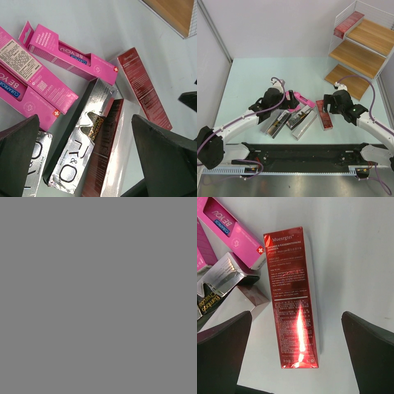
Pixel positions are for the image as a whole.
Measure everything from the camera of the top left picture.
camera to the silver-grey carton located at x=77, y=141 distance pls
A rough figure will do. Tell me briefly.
Roughly 10 inches from the viewpoint.

